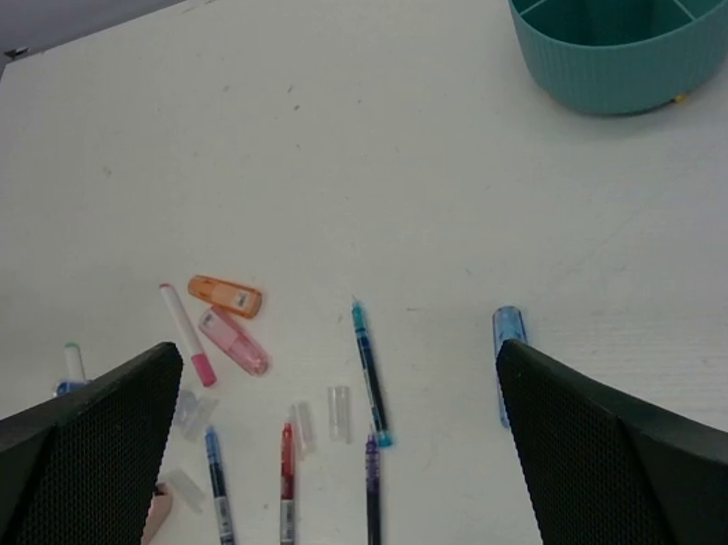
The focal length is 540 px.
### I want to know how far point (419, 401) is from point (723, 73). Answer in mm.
321

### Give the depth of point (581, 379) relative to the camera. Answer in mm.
116

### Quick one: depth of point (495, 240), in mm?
419

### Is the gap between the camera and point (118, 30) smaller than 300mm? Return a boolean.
False

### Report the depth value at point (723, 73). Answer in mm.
391

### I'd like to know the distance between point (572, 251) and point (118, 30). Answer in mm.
676

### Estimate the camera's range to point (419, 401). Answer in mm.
403

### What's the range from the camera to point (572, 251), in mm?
393

